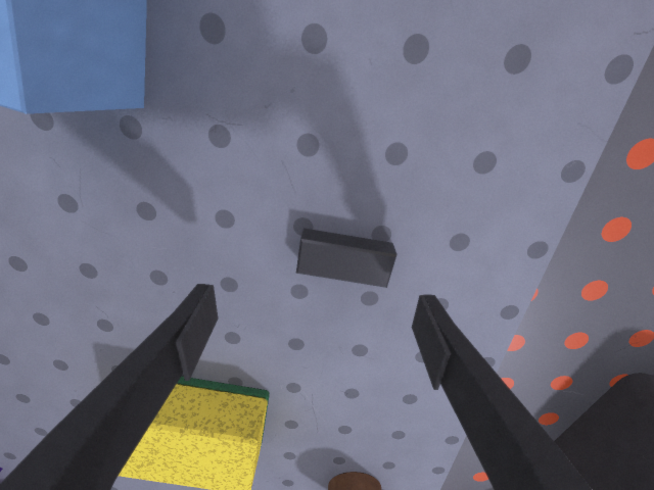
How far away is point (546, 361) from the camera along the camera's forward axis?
202mm

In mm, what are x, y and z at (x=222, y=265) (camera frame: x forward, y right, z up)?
(176, -61, -12)

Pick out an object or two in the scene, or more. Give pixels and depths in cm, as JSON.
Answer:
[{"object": "block", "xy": [345, 257], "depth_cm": 15.2}, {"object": "sponge", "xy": [203, 437], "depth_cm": 18.6}]

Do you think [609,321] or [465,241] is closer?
[465,241]

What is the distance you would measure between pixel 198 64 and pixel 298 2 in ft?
0.162

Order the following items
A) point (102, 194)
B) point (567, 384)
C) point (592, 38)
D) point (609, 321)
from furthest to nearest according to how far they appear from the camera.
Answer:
point (567, 384), point (609, 321), point (102, 194), point (592, 38)

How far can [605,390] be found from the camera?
211 millimetres

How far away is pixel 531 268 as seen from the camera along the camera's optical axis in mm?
168

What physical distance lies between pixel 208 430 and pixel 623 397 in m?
0.272

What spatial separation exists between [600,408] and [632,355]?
0.153 ft

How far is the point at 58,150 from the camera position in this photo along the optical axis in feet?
0.492

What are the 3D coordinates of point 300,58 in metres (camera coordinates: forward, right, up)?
(0.128, -0.011, 0.080)

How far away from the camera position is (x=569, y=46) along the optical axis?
123mm

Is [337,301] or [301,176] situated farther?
[337,301]

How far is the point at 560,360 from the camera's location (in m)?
0.201

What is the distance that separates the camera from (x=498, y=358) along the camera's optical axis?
0.198 meters

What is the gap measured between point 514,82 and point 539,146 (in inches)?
1.26

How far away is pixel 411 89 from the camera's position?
0.132 m
